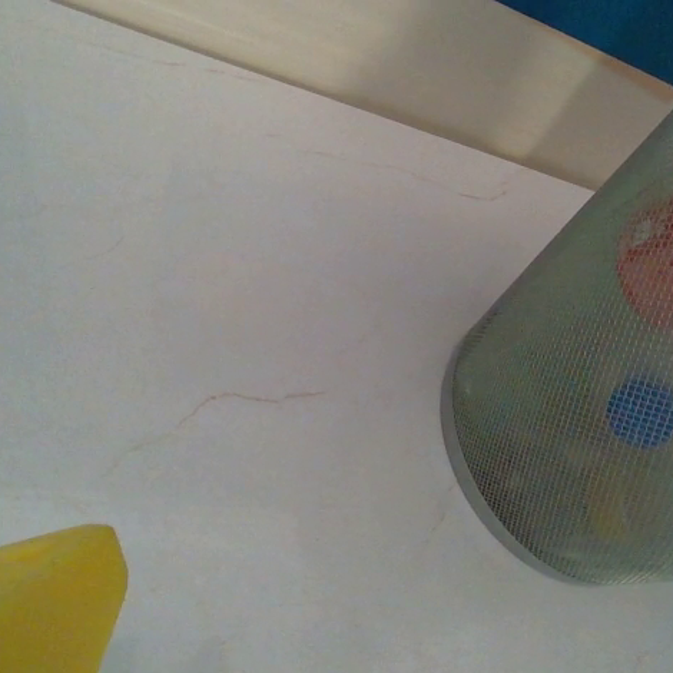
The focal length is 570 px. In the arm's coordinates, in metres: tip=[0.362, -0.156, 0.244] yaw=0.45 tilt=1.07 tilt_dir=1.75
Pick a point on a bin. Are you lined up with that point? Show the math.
Bin: pixel (625, 431)
Spot straight below the gripper: (196, 643)
Gap right in the picture ≈ 0.149 m
Gap up in the picture ≈ 0.079 m
Picture right, in the arm's axes = (cos(yaw), sin(yaw)) = (cos(0.45), sin(0.45)) = (0.900, 0.435)
Picture up, in the arm's axes = (-sin(yaw), cos(yaw)) = (-0.435, 0.900)
Move = gap right × picture right + gap up × picture up = 0.149 × (0.900, 0.435) + 0.079 × (-0.435, 0.900) = (0.100, 0.136) m
Target = tip + move = (0.362, -0.156) + (0.100, 0.136) = (0.462, -0.020) m
Distance to move = √(0.100² + 0.136²) = 0.169 m
Lined up (within 0.02 m)? 0.169 ≥ 0.02, so no
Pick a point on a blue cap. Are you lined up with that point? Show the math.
Blue cap: pixel (645, 411)
Spot straight below the gripper: (196, 643)
Gap right in the picture ≈ 0.147 m
Gap up in the picture ≈ 0.082 m
Picture right, in the arm's axes = (cos(yaw), sin(yaw)) = (cos(0.45), sin(0.45)) = (0.900, 0.435)
Picture up, in the arm's axes = (-sin(yaw), cos(yaw)) = (-0.435, 0.900)
Move = gap right × picture right + gap up × picture up = 0.147 × (0.900, 0.435) + 0.082 × (-0.435, 0.900) = (0.097, 0.138) m
Target = tip + move = (0.362, -0.156) + (0.097, 0.138) = (0.459, -0.018) m
Distance to move = √(0.097² + 0.138²) = 0.169 m
Lined up (within 0.02 m)? 0.169 ≥ 0.02, so no
